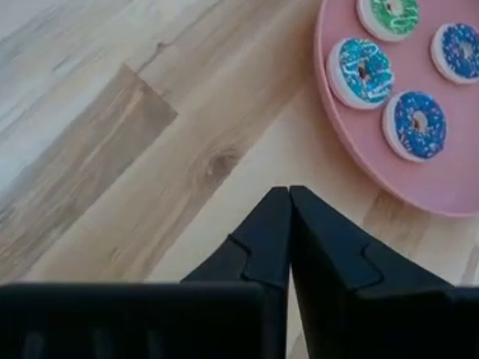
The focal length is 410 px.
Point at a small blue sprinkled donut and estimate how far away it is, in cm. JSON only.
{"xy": [413, 124], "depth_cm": 27.9}
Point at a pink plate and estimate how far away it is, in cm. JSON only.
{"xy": [470, 177], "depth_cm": 29.9}
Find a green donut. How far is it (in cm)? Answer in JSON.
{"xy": [394, 3], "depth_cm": 29.8}
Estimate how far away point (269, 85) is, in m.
0.262
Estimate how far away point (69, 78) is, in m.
0.210
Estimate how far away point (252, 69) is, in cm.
26.0
